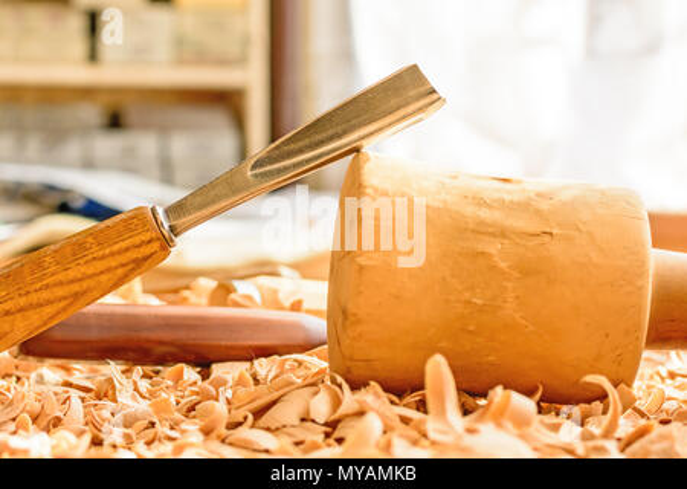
- In this image, which is closer: the spot at pixel 463,249 or the spot at pixel 243,346?
A: the spot at pixel 243,346
B: the spot at pixel 463,249
- B
- what is distance of the curled wood shaving seen at 441,401 to the camera
A: 141mm
B: 431mm
C: 297mm
D: 204mm
- B
- Could you estimate how far the spot at pixel 104,265 is from the camera?
A: 747mm
B: 1198mm
C: 465mm
D: 1921mm
- C
- Say the depth of the spot at pixel 606,223.
A: 797mm
B: 467mm
- B
